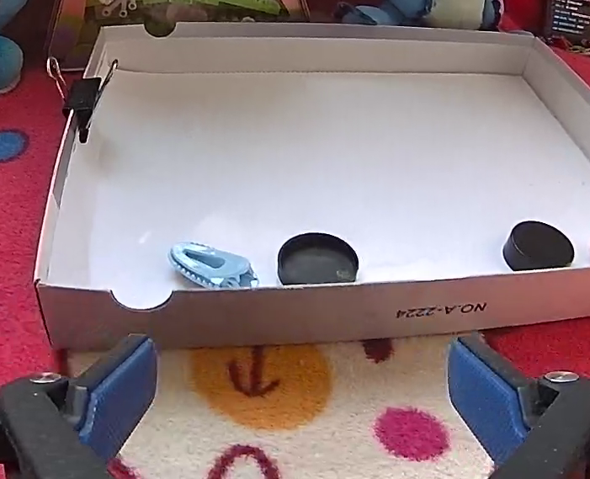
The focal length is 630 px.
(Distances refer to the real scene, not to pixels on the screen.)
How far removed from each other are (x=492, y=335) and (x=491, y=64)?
9.32 inches

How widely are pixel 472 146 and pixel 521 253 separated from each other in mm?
98

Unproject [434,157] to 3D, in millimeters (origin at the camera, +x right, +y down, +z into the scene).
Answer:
(76, -45, 336)

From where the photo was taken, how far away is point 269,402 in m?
0.214

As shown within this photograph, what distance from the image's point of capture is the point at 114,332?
21.3 cm

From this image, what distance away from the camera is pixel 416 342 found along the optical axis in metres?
0.241

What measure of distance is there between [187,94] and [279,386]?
0.205 metres

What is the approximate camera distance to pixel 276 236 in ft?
0.907

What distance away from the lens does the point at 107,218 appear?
0.889 feet

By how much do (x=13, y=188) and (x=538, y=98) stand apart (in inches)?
13.02

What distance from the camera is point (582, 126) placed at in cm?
35.5

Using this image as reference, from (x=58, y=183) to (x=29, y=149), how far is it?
81 millimetres

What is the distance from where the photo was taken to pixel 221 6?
381 millimetres

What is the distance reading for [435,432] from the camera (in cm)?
21.0

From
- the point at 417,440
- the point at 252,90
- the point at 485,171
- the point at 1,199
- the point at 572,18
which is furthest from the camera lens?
the point at 572,18

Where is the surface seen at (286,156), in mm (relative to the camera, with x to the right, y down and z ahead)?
(-4, -43, 323)

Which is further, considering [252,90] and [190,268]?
[252,90]

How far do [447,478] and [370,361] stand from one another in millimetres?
54

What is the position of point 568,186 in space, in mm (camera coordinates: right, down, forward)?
(153, -28, 328)

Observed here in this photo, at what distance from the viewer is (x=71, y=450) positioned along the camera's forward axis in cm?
7.7

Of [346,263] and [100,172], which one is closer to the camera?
[346,263]

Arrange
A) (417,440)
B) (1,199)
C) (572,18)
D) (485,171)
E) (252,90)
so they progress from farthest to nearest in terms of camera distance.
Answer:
1. (572,18)
2. (252,90)
3. (485,171)
4. (1,199)
5. (417,440)
